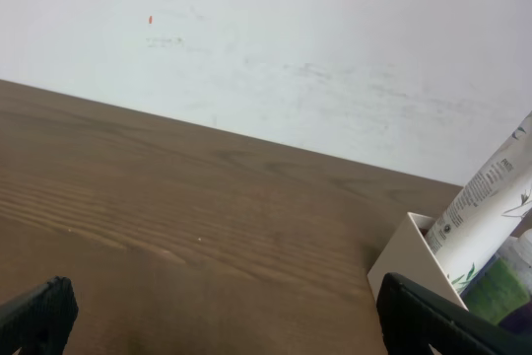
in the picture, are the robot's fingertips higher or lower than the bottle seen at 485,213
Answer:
lower
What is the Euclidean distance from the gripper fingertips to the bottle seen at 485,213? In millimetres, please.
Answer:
249 millimetres
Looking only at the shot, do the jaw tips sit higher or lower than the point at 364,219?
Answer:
lower
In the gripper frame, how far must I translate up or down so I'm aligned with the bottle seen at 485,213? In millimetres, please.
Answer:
57 millimetres down
